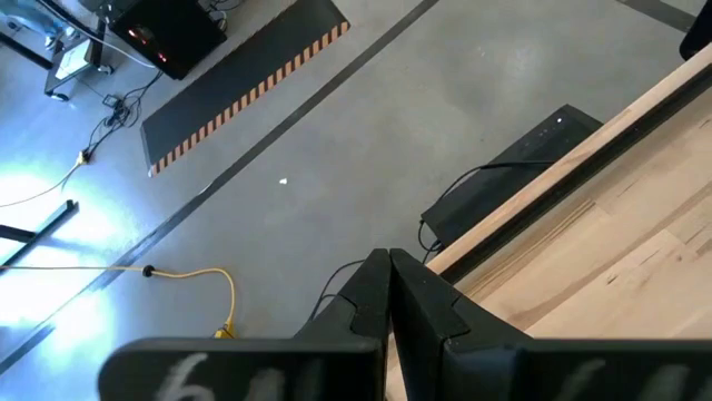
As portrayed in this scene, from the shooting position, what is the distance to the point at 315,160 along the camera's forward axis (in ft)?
5.768

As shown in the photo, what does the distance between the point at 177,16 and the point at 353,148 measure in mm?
1439

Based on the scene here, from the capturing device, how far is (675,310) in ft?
1.293

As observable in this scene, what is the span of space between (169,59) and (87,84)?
1157 mm

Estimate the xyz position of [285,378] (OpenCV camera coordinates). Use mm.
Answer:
(-7, 17, 36)

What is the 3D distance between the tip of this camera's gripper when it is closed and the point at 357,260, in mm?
1408

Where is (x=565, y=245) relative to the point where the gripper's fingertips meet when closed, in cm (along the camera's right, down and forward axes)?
(25.4, 3.4, 34.7)

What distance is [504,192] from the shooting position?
2.744 feet

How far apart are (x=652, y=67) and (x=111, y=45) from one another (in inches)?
137.49

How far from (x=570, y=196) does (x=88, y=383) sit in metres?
2.344

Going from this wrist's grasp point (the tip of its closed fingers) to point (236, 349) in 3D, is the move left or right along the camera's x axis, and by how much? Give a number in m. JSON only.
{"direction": "left", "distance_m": 0.022}

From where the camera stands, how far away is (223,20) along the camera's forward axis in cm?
245.2

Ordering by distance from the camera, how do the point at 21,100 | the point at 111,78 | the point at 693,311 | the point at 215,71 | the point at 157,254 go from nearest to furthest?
the point at 693,311, the point at 157,254, the point at 215,71, the point at 111,78, the point at 21,100

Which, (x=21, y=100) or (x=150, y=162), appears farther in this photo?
(x=21, y=100)

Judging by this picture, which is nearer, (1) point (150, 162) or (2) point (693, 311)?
(2) point (693, 311)

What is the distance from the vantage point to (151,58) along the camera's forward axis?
2.238 meters

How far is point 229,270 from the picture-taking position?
1728 millimetres

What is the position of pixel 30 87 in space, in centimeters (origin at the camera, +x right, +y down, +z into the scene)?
(-300.9, -106.7, 327.1)

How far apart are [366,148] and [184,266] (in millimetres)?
1116

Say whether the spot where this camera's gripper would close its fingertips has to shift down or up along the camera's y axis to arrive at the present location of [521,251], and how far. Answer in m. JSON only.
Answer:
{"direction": "down", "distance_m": 0.043}

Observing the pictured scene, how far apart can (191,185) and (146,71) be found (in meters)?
1.220

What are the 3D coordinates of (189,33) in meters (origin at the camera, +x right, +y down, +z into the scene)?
(-1.066, -1.071, 2.253)

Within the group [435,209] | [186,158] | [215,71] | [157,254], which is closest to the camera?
[435,209]

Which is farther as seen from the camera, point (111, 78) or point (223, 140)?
point (111, 78)

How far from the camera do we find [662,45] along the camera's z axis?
1.334 m

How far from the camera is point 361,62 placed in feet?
6.118

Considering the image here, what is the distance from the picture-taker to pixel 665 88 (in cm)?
46.5
